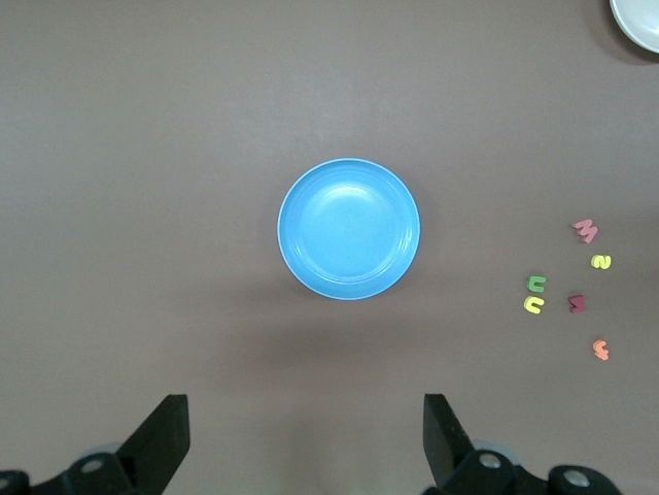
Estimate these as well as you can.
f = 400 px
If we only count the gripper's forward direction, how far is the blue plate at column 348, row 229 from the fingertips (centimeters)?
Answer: The fingertips would come level with the blue plate at column 348, row 229 after a forward move of 41.7 centimeters.
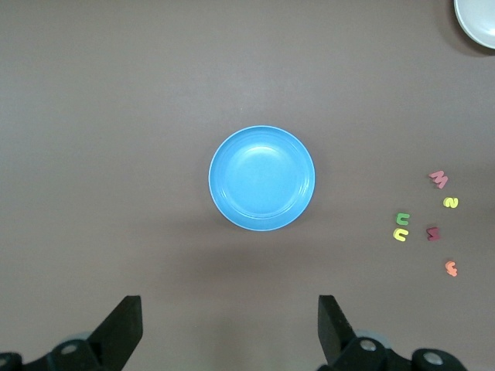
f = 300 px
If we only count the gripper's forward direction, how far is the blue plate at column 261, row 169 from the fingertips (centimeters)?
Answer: The fingertips would come level with the blue plate at column 261, row 169 after a forward move of 41.7 centimeters.
